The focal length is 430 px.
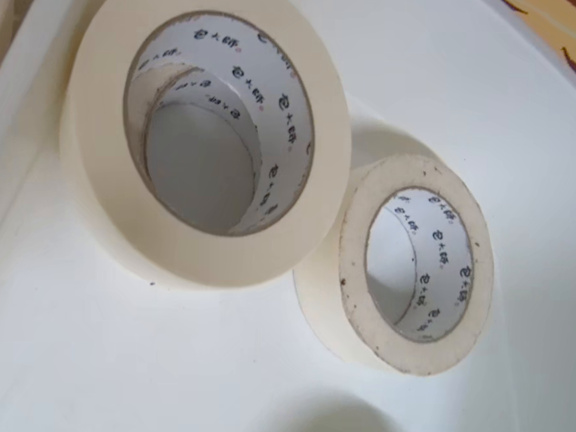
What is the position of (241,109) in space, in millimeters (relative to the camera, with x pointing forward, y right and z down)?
(240, -27, -53)

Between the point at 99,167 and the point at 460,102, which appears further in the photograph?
the point at 460,102

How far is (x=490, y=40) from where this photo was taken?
0.25m

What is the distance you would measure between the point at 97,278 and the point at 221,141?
3.97 inches

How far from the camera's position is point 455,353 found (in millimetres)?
276

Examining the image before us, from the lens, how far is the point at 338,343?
258 mm

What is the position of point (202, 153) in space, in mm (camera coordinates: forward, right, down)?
(242, -48, -32)

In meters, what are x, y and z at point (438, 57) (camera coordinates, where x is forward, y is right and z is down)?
(0.257, 0.068, -0.071)

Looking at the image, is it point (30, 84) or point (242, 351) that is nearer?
point (30, 84)

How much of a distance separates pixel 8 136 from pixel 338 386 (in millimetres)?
229

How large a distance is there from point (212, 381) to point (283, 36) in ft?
0.52

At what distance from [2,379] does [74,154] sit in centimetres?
10.8

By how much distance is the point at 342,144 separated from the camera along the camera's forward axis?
198mm

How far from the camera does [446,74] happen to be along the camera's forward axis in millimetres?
264

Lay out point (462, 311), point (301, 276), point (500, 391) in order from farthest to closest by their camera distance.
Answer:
point (500, 391) → point (462, 311) → point (301, 276)

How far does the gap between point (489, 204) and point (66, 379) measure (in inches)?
10.84

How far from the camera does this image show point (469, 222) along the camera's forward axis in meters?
0.30

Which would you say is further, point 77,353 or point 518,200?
point 518,200

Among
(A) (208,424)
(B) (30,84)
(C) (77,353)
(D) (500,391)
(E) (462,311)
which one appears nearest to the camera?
(B) (30,84)

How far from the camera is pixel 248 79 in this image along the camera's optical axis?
0.674 feet

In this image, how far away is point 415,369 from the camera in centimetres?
25.7

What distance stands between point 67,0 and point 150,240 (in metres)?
0.07

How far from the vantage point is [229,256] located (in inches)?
6.29
